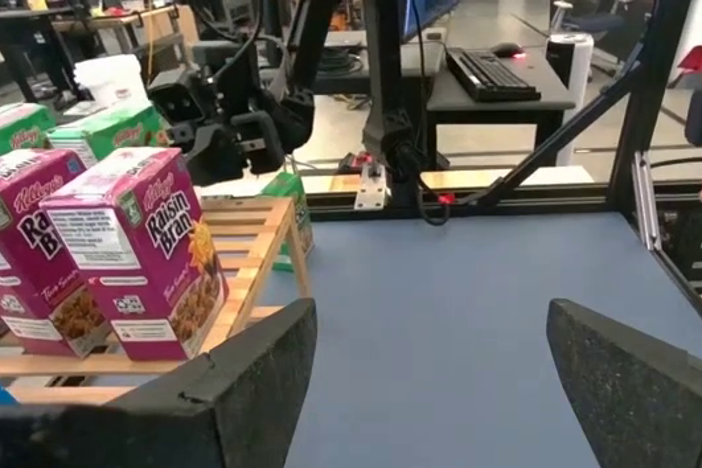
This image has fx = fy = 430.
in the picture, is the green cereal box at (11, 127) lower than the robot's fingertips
No.
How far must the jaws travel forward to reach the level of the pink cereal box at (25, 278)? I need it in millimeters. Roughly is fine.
The pink cereal box at (25, 278): 126 mm.
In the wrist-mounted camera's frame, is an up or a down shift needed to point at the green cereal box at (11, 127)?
Up, in its own frame.
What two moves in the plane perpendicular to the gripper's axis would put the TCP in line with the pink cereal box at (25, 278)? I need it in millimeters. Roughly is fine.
Go 224 mm left and 48 mm down.
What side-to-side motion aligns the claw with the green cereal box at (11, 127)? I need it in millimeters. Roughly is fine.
Best guess: 313 mm left.
